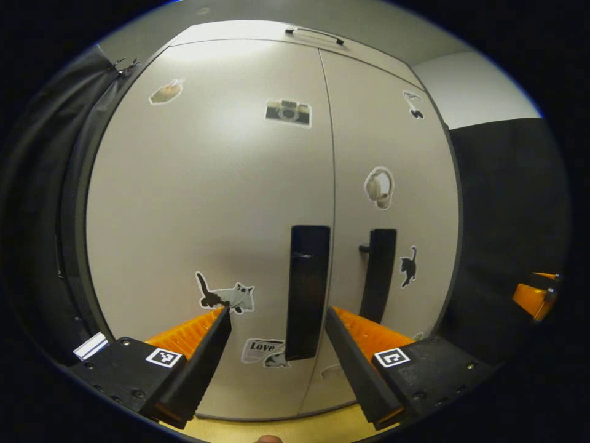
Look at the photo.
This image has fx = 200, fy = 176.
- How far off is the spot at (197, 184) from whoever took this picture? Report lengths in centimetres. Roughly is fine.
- It's roughly 16 cm from the lens.
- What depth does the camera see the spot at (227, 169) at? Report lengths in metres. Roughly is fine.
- Maybe 0.17 m.
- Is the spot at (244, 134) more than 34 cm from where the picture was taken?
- no
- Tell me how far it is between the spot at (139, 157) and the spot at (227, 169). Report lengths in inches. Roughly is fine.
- That's roughly 4 in.
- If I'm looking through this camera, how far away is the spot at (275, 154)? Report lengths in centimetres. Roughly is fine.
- The depth is 18 cm.
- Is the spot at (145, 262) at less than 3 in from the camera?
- no
